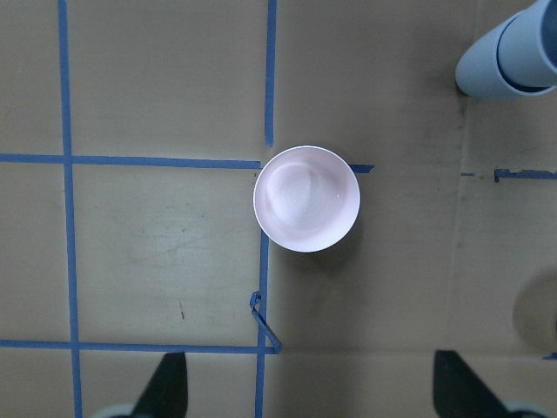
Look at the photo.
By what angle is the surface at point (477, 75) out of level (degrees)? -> 85°
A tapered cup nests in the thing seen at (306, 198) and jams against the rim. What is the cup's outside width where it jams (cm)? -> 11.1 cm
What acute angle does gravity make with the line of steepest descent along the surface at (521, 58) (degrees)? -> 6°
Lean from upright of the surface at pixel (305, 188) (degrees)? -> 88°
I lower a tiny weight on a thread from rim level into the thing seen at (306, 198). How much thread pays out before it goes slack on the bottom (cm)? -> 4.3 cm
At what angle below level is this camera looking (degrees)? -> 81°
